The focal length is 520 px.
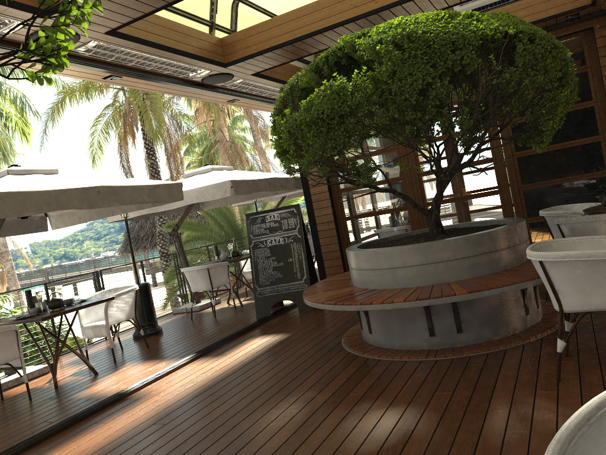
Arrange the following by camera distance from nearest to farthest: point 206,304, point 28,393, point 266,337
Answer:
point 28,393 → point 266,337 → point 206,304

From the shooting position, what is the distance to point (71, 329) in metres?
5.74

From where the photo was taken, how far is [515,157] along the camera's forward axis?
709 cm

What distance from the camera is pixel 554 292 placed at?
10.1 feet

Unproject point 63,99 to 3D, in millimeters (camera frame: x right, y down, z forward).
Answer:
(-6460, -3171, 14159)

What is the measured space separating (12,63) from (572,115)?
7.09 meters

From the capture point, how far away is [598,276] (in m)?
2.90

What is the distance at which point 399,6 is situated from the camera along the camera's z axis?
4870 millimetres

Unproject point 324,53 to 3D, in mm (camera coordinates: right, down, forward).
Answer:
(180, -1369, 4373)

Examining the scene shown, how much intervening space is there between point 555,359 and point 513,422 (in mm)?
974

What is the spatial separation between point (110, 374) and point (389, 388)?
10.5 ft

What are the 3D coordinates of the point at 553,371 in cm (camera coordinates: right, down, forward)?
(156, 96, 327)

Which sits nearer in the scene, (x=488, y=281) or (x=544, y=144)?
(x=488, y=281)

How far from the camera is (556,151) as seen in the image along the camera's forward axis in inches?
271

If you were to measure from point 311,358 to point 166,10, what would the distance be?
357cm

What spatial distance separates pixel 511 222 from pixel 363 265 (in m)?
1.43

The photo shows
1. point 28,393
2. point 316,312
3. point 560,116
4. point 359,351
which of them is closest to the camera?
point 560,116

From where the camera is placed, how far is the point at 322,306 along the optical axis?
4246 millimetres

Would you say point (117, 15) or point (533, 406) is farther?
point (117, 15)

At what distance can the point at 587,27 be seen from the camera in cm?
646

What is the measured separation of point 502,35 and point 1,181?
14.1ft

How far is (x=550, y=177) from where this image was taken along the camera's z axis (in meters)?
6.93

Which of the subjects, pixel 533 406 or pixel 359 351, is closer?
pixel 533 406
